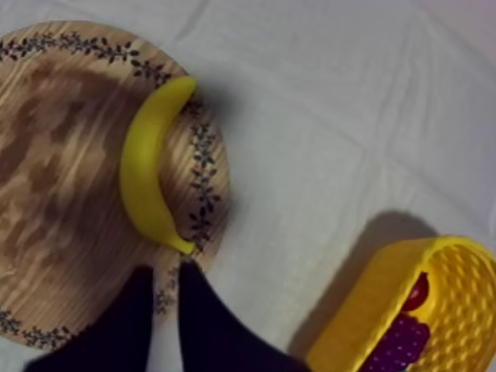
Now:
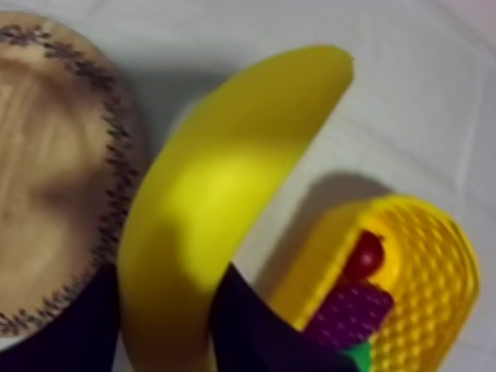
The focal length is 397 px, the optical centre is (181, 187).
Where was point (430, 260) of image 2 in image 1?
[465, 296]
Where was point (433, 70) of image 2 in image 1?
[478, 121]
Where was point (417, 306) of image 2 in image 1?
[450, 338]
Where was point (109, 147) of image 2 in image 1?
[194, 172]
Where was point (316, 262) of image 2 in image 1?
[380, 293]
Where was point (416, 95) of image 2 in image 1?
[462, 143]
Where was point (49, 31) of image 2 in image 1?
[138, 48]
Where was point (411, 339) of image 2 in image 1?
[444, 369]
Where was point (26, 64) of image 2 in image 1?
[114, 79]
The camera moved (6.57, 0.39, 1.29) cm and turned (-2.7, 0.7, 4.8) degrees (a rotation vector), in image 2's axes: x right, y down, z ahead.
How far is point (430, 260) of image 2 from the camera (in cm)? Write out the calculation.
Same point in image 1: (465, 296)
Lens distortion: too large to triangulate
Depth ≈ 33.4 cm
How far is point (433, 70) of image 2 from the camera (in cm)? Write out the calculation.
Same point in image 1: (478, 121)
Lens distortion: too large to triangulate
Depth ≈ 36.3 cm
